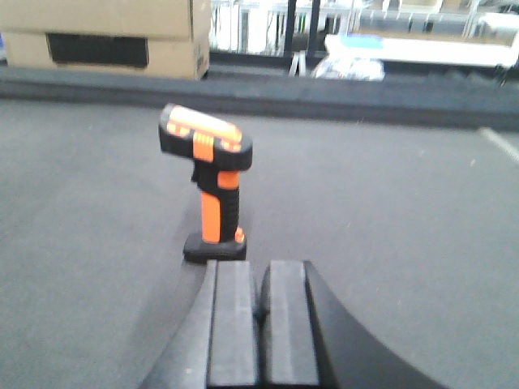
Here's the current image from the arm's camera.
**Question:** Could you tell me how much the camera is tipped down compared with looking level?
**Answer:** 30°

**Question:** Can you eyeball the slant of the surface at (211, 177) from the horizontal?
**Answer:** 89°

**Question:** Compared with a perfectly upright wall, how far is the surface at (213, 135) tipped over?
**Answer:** 67°

